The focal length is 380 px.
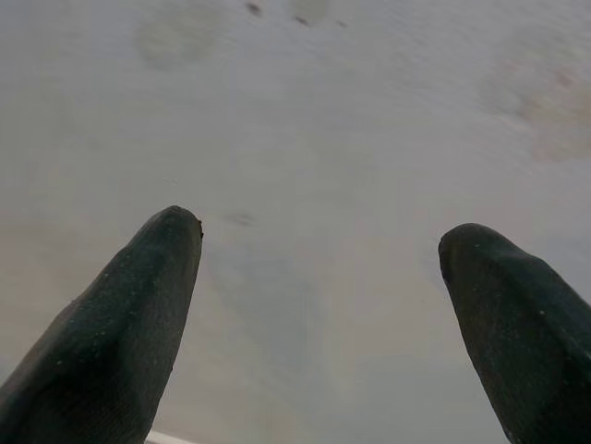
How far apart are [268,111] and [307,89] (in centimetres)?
3.7

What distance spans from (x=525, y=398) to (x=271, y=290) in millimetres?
363

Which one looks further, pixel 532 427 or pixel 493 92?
pixel 493 92

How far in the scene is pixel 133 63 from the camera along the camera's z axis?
304 millimetres

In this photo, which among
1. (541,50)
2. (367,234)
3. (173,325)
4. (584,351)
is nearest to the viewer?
(584,351)

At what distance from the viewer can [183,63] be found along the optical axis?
294 mm

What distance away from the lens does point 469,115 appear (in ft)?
0.867

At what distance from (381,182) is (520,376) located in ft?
0.823

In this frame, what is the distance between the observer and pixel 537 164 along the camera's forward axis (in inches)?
10.72

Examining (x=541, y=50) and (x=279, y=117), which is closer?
(x=541, y=50)

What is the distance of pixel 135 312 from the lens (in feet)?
0.207

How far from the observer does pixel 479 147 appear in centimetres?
27.6

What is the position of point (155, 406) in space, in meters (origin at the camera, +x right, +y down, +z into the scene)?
(-0.027, 0.038, 0.075)

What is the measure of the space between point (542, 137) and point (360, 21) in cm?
15.0

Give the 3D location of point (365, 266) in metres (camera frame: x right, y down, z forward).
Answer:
(0.071, 0.049, 0.365)

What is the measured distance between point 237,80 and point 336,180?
11.3 cm

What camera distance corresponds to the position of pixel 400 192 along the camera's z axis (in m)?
0.311

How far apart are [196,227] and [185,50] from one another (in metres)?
0.236

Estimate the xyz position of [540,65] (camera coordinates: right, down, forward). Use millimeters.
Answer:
(158, -96, 238)

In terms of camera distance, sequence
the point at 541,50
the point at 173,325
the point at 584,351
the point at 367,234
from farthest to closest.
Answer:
the point at 367,234 > the point at 541,50 > the point at 173,325 > the point at 584,351

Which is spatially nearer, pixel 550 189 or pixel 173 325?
pixel 173 325

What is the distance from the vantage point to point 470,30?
0.235m

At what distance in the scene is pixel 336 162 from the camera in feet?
1.018
